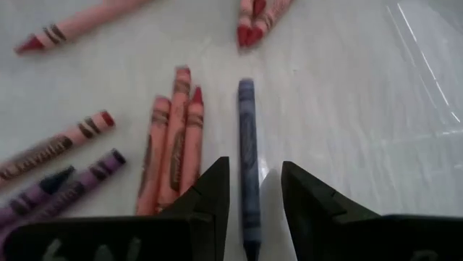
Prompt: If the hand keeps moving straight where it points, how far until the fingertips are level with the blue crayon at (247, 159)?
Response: 0.9 cm

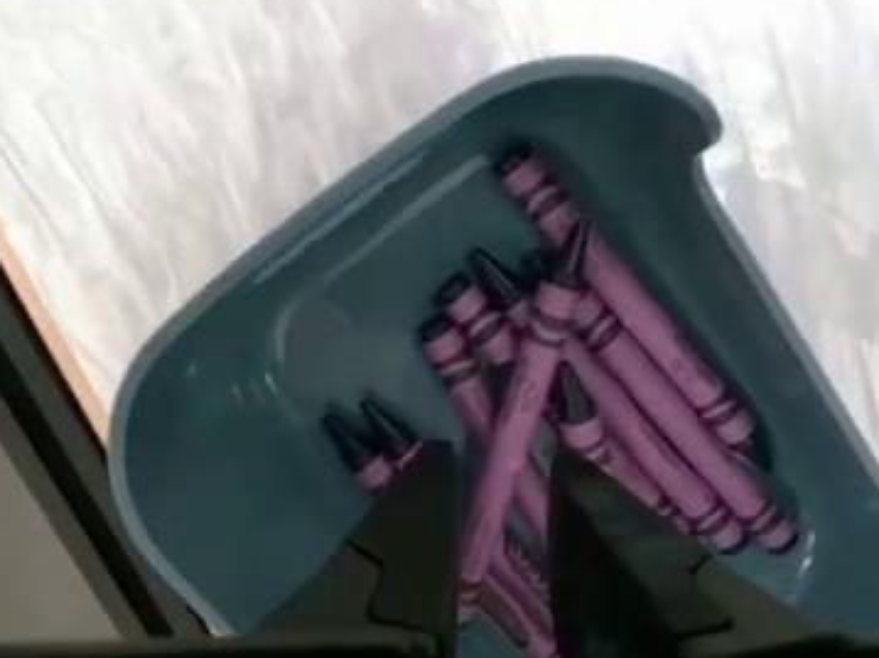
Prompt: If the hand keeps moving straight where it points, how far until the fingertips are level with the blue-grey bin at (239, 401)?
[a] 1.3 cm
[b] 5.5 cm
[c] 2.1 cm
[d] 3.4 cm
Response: [b] 5.5 cm

